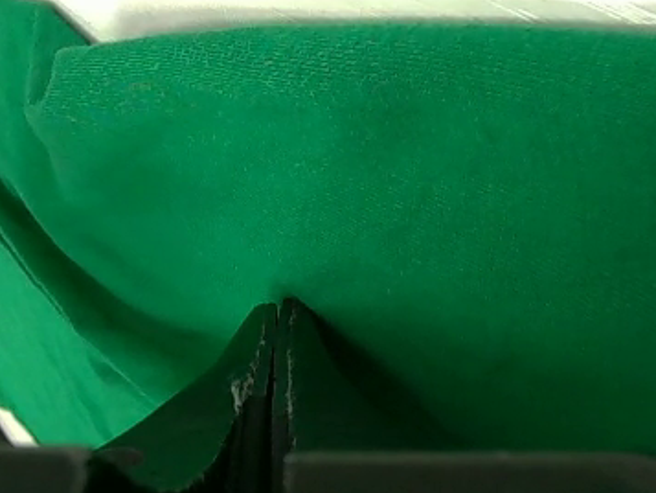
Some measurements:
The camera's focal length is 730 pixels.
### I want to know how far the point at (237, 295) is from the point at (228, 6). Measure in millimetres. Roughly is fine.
Approx. 64 millimeters.

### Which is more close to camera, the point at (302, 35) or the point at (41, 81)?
The point at (302, 35).

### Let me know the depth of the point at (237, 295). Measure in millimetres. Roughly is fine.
Approx. 161 millimeters.

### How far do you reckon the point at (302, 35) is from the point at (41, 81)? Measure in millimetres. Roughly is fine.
Approx. 106 millimeters.

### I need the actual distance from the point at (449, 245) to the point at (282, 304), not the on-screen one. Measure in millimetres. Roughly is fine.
Approx. 44 millimeters.

